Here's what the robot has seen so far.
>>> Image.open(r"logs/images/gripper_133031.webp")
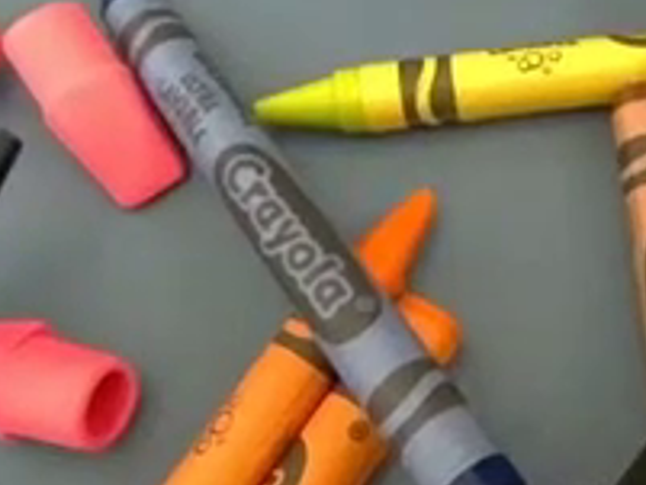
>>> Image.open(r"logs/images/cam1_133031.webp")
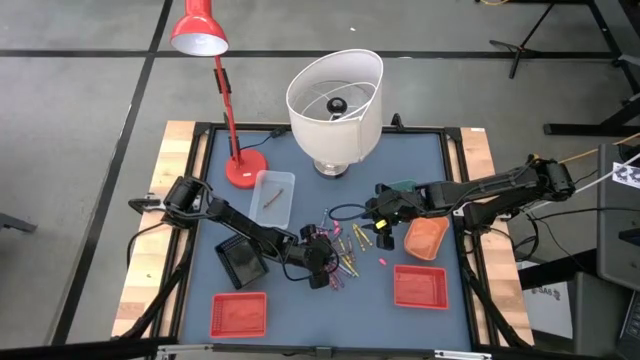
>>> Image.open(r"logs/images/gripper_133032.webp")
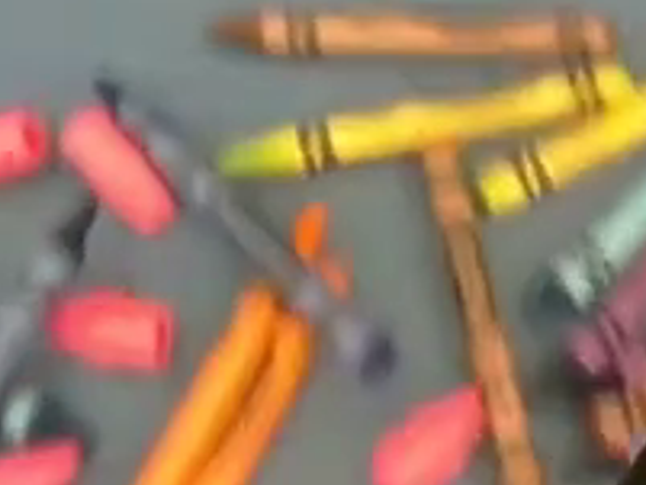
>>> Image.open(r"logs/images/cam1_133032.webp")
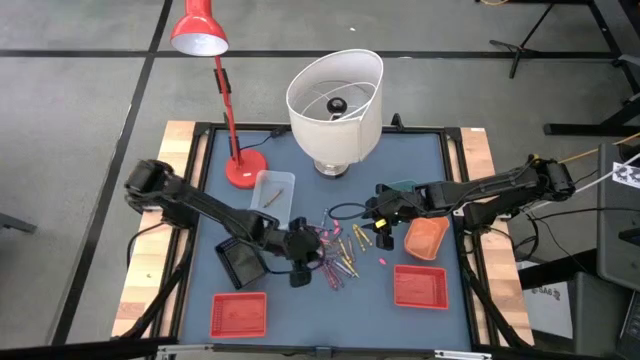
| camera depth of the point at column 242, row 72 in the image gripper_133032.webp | 24 cm |
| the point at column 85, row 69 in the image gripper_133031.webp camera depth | 13 cm |
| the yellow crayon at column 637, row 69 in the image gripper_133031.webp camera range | 12 cm |
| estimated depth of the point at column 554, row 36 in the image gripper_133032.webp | 23 cm |
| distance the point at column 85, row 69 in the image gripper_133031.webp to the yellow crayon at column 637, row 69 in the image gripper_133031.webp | 7 cm |
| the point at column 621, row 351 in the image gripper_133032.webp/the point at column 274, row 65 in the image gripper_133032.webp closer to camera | The point at column 621, row 351 in the image gripper_133032.webp |
